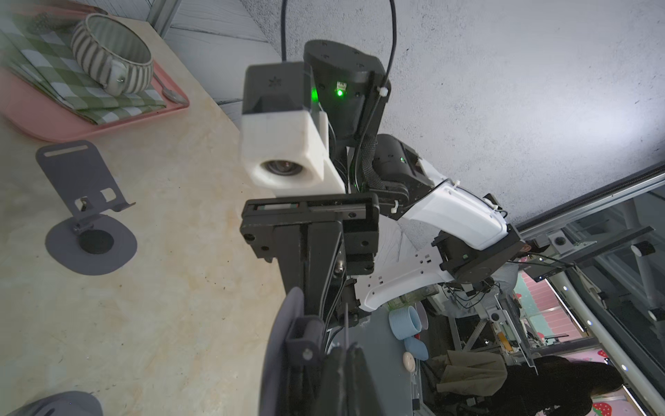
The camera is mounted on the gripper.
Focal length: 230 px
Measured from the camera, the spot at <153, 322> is thirty-four centimetres away.
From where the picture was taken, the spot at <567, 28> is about forty-seven centimetres away.
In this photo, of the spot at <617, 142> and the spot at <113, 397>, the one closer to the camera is the spot at <113, 397>.
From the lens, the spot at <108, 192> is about thirty centimetres away.
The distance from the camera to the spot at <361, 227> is sixteen centimetres.
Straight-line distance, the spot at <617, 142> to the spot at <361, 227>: seventy-six centimetres.
